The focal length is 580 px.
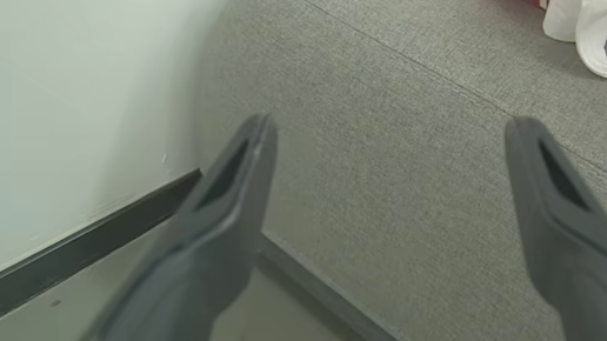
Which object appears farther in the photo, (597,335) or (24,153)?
(24,153)

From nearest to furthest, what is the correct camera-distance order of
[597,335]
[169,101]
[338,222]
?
[597,335] → [338,222] → [169,101]

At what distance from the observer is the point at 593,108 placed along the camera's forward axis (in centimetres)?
33.4

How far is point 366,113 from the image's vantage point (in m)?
0.388

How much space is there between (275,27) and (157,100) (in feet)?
0.517

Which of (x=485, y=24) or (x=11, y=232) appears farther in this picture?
(x=11, y=232)

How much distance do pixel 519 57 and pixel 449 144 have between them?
7.6cm

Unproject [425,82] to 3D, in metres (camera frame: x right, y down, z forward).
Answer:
(0.079, -0.056, 0.365)

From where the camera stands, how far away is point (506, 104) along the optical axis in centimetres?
34.4

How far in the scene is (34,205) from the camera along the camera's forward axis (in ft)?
1.654

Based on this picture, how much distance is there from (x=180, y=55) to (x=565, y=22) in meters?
0.324

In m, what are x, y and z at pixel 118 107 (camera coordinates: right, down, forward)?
(-0.152, -0.054, 0.502)

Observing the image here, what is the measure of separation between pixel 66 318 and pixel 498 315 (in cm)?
36.6

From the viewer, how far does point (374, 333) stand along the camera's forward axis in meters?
0.492

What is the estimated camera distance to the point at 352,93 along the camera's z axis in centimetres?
39.1

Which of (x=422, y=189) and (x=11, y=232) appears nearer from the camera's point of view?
(x=422, y=189)

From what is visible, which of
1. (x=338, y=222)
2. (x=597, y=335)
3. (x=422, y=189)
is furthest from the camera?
(x=338, y=222)

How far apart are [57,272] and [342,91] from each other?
0.323 meters

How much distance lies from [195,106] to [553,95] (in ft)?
1.135

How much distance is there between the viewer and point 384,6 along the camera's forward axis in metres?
0.396

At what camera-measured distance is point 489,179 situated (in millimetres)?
347

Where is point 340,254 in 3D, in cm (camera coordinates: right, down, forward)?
(3.0, 6.3, 45.7)

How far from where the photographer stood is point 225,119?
1.586ft
